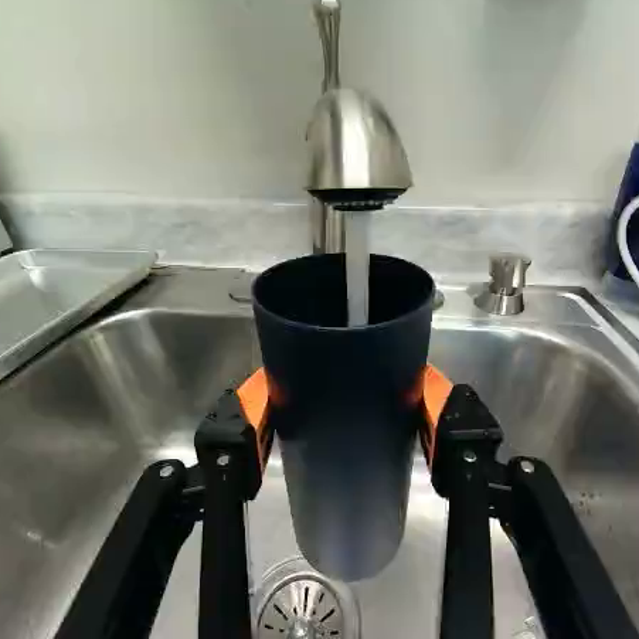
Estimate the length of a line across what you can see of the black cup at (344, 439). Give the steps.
Physical span ≈ 16.1 cm
Edge pixels: (344, 271), (344, 578)
Span in the image = 578 − 271 = 307 px
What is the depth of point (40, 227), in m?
0.51
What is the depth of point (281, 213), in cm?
45.9
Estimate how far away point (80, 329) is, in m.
0.36
